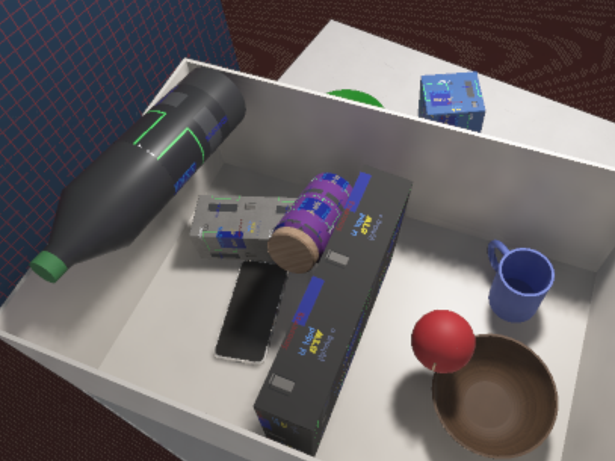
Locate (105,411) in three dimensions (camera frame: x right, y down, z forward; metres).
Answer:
(-0.562, 0.506, 1.671)

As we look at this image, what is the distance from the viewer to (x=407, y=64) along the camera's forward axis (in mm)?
1032

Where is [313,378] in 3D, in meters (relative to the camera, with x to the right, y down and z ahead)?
(0.006, 0.139, 0.545)

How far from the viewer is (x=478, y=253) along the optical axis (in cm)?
82.0

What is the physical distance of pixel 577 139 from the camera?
90.7 centimetres

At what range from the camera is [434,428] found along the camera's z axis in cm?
70.5

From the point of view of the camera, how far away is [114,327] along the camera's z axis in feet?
2.63

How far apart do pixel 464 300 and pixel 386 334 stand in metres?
0.12

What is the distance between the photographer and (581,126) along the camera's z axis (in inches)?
36.23

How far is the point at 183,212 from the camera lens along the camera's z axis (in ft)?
2.89

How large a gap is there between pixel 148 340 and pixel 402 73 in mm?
616

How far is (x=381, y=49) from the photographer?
3.472 ft

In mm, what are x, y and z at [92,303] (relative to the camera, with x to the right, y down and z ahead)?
(-265, 90, 742)

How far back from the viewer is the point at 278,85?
732 mm
